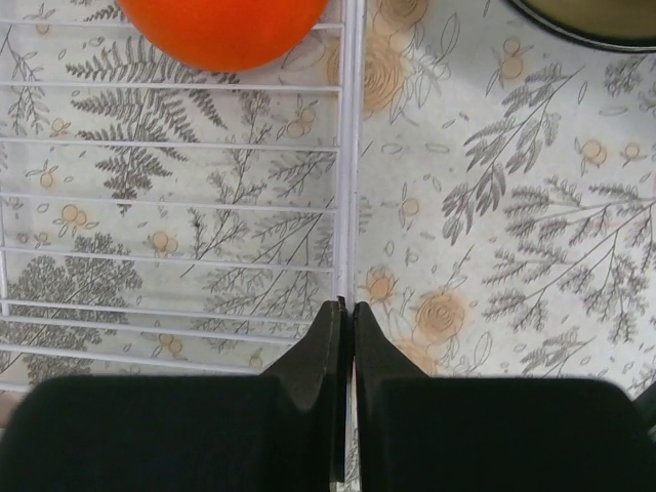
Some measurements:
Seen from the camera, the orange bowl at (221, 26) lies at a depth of 18.9cm.
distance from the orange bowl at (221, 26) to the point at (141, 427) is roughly 19.2cm
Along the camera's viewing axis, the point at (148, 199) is 26.9cm out.
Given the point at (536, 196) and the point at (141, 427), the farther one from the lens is the point at (536, 196).
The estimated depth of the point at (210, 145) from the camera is 25.7cm.
